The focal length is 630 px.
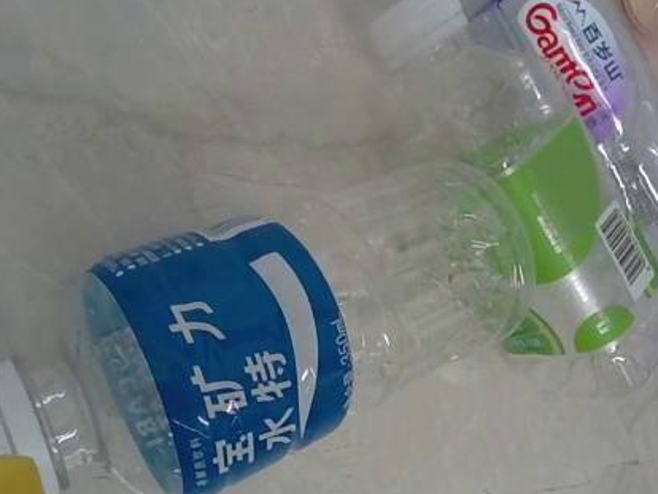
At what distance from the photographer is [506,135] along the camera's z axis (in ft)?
0.679

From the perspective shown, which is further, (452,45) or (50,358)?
(452,45)

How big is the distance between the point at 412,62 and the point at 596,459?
199 mm

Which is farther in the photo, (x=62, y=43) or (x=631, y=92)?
(x=631, y=92)

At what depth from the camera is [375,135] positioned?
0.788 feet

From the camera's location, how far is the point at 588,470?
27.9 cm

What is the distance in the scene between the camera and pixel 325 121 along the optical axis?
229 millimetres

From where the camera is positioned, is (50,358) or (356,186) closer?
(50,358)

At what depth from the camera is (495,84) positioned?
0.710 feet

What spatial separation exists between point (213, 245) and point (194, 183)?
67 millimetres

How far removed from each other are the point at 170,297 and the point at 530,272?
131 millimetres

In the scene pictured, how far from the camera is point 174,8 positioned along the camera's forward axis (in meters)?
0.205

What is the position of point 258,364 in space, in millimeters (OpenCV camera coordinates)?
(-15, 25, 134)

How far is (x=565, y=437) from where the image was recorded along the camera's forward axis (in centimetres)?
27.3

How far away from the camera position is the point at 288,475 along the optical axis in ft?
0.671

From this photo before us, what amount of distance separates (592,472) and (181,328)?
231mm

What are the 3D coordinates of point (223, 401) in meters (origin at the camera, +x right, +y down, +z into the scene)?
(-0.022, 0.032, 0.129)

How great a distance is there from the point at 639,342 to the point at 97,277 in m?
0.183

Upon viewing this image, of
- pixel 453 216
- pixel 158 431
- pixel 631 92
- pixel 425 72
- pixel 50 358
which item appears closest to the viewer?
pixel 158 431

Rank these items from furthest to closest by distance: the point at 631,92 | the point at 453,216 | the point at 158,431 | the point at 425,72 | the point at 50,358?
the point at 631,92 → the point at 425,72 → the point at 453,216 → the point at 50,358 → the point at 158,431

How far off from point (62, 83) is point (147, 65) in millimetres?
26

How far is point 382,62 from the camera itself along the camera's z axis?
24.7 centimetres

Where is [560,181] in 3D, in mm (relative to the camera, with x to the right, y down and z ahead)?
(77, -22, 206)
